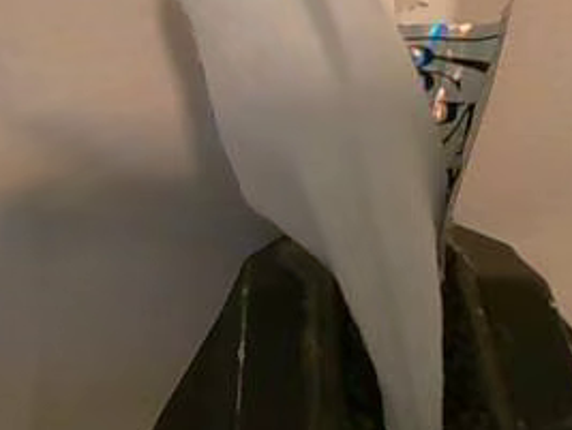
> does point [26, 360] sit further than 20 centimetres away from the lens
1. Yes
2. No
2
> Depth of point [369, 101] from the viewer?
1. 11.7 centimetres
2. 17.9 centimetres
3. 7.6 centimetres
3
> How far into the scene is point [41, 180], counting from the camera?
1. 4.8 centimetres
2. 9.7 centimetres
2
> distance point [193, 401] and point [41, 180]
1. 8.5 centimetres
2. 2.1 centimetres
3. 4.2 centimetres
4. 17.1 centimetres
3
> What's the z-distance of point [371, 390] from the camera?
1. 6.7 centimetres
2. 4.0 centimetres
1
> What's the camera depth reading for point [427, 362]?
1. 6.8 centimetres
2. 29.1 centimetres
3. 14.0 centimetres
1
